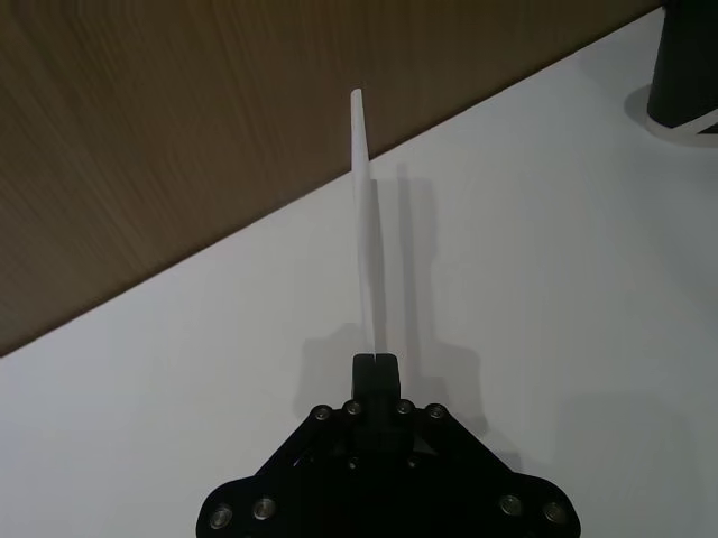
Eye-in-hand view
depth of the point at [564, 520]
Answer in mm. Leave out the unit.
104
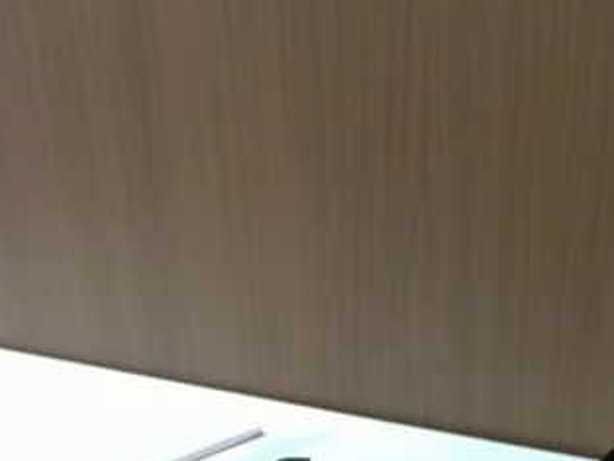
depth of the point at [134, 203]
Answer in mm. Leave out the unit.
540
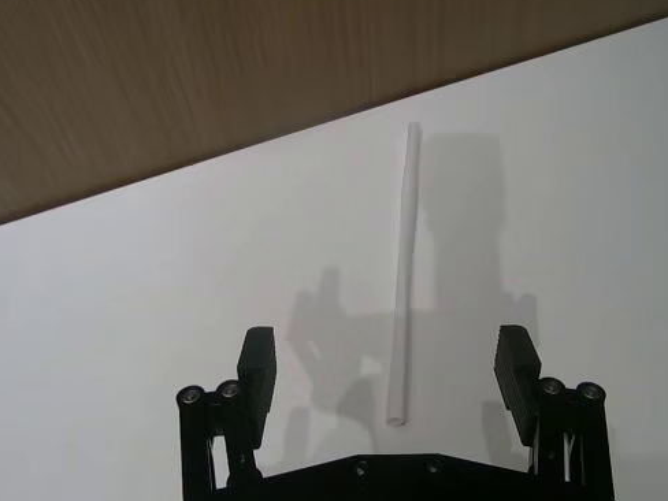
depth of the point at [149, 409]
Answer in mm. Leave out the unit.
240
